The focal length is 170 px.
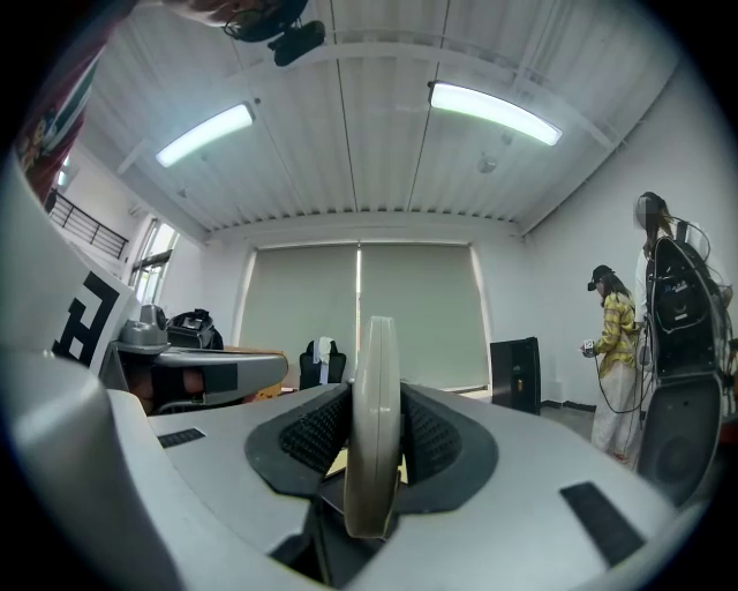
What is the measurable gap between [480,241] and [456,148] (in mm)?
1681

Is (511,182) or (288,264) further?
(288,264)

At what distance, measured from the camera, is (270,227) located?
272.0 cm

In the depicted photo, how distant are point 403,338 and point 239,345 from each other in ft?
9.028

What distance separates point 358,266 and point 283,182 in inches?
66.52

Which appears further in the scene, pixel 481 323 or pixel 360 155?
pixel 481 323

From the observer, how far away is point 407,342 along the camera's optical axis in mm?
2558

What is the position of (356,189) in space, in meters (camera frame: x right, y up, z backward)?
(-0.244, 1.558, -2.257)

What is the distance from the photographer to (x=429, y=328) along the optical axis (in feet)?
8.514

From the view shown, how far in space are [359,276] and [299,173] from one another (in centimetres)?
173.3

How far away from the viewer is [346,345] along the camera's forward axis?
254.2 cm

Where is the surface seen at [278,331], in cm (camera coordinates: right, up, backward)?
(-153.5, -53.1, -258.5)

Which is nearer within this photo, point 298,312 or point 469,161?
point 469,161

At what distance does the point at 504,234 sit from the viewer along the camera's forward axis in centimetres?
272.1

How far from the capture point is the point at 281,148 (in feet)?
4.975

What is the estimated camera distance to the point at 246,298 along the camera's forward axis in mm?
2723

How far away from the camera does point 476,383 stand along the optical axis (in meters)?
2.365
